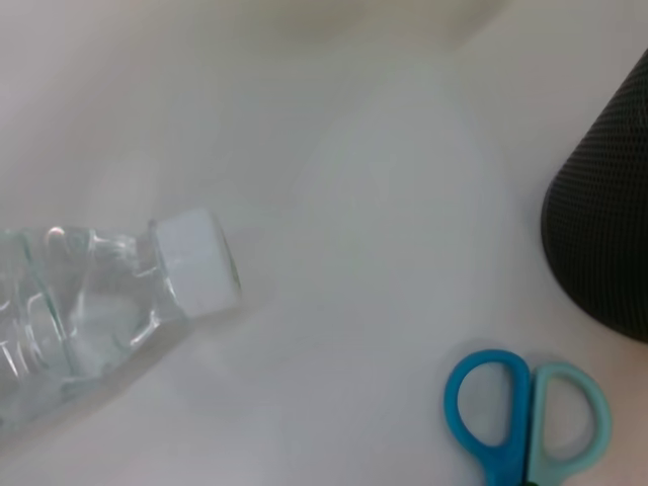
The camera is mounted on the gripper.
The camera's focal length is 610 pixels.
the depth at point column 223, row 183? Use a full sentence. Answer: In camera coordinates, point column 223, row 183 has a depth of 0.234 m.
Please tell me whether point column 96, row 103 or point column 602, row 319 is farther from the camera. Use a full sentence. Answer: Of point column 96, row 103 and point column 602, row 319, the one farther from the camera is point column 96, row 103.
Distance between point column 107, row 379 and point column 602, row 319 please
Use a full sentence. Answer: The distance separating point column 107, row 379 and point column 602, row 319 is roughly 0.169 m.
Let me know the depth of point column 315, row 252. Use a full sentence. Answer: From the viewpoint of this photo, point column 315, row 252 is 0.224 m away.
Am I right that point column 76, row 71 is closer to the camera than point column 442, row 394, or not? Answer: no
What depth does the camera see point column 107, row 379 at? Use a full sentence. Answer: From the viewpoint of this photo, point column 107, row 379 is 0.209 m away.
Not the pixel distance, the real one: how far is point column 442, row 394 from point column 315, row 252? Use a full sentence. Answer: A string stretched from point column 442, row 394 to point column 315, row 252 would measure 0.066 m.
